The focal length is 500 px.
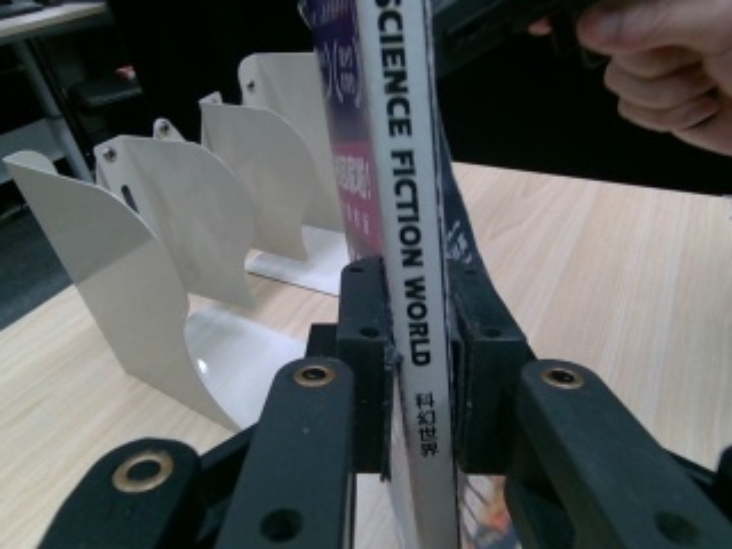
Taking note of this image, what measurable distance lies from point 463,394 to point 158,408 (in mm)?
313

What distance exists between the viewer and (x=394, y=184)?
0.233ft

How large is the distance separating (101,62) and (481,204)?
2.161 m

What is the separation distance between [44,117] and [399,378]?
7.300ft

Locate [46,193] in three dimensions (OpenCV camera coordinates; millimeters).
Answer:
(-168, -43, 260)

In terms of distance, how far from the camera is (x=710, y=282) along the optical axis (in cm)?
37.7

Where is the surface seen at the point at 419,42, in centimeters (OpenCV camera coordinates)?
(0.7, -3.0, 6.4)

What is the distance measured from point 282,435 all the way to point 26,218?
8.191 feet

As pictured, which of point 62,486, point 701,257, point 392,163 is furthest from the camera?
point 701,257

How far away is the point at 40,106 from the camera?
72.40 inches

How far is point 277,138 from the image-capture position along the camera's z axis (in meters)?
0.362

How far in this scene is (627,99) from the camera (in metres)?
0.223

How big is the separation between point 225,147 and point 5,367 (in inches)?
9.79

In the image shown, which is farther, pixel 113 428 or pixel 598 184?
pixel 598 184

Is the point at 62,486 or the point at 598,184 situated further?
the point at 598,184

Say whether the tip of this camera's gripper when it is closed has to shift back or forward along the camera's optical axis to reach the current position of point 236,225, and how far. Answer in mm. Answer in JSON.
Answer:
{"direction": "forward", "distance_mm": 220}

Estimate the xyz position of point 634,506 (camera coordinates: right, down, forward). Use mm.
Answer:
(27, 23, 49)

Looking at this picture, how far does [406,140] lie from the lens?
0.225 ft

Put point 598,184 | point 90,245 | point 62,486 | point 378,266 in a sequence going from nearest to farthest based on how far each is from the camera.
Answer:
point 378,266 < point 90,245 < point 62,486 < point 598,184

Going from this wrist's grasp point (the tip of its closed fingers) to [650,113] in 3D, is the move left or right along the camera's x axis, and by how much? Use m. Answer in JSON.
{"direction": "right", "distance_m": 0.120}

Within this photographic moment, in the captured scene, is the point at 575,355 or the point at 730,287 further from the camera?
the point at 730,287

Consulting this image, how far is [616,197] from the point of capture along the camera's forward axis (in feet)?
1.600

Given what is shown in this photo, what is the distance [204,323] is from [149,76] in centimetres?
137.2

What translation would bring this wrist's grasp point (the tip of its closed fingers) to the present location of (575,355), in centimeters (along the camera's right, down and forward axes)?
(13.2, 4.7, 22.2)

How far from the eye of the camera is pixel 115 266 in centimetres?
26.5

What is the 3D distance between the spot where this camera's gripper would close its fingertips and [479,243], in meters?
0.355

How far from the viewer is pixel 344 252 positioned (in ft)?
1.530
